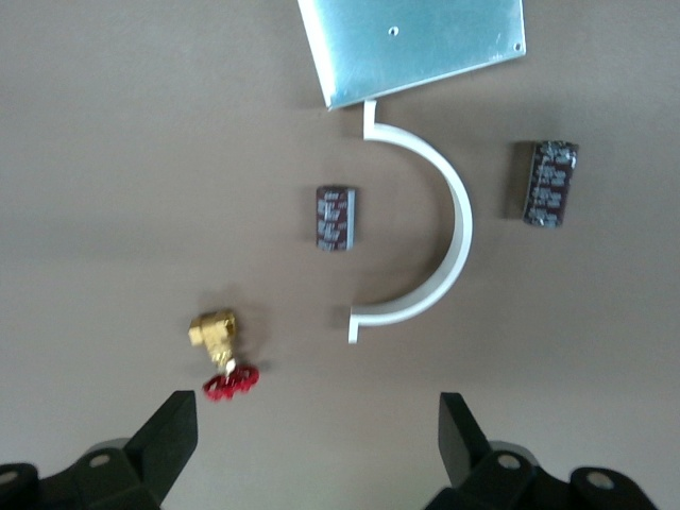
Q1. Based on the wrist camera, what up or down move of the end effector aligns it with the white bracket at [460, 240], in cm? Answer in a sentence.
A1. Shift 6.3 centimeters up to line up.

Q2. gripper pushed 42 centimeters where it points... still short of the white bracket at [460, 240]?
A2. nope

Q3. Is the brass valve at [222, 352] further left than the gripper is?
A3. yep

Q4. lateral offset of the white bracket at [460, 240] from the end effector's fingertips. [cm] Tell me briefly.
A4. 10.3 centimeters to the right, roughly.

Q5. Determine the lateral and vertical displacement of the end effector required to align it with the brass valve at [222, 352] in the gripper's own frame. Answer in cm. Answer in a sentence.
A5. You'd move 9.8 centimeters to the left and 3.8 centimeters down.

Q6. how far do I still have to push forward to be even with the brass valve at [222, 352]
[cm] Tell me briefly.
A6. Estimated 20.0 centimeters.

